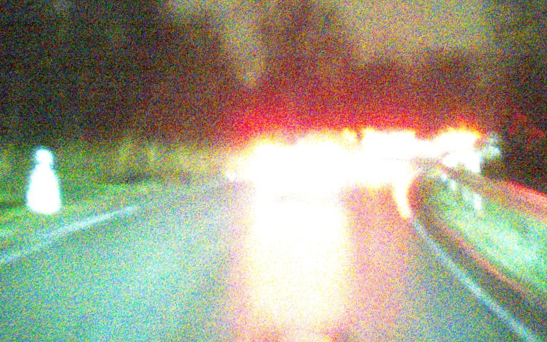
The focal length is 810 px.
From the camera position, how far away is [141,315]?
6.55 metres

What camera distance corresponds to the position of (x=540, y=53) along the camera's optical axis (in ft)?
91.8

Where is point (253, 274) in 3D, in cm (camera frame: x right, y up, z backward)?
(-21, -103, -848)

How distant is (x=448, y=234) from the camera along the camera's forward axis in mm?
11924

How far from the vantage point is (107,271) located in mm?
8460

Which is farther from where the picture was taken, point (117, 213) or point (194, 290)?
point (117, 213)

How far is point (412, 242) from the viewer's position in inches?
437

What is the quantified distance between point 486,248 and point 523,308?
336 cm

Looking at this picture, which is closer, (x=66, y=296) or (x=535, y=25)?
(x=66, y=296)

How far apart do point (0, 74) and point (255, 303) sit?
18274 mm

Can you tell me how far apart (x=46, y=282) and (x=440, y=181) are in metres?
14.5

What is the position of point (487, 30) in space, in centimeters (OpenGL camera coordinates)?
(916, 572, -3435)

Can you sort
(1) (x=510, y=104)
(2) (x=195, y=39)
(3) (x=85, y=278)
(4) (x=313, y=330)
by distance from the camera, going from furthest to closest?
(2) (x=195, y=39) → (1) (x=510, y=104) → (3) (x=85, y=278) → (4) (x=313, y=330)

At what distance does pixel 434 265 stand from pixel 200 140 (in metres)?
31.1

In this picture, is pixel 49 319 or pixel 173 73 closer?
pixel 49 319

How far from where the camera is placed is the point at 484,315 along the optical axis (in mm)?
6964

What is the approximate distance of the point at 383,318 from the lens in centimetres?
671

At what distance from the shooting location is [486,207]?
14.2m

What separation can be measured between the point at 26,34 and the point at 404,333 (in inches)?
742

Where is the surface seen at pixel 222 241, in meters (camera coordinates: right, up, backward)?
(-0.67, -0.89, -10.71)

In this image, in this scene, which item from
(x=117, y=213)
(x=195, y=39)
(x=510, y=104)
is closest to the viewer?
(x=117, y=213)

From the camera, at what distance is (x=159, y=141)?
34348 mm

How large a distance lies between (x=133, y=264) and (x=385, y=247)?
3.46 m
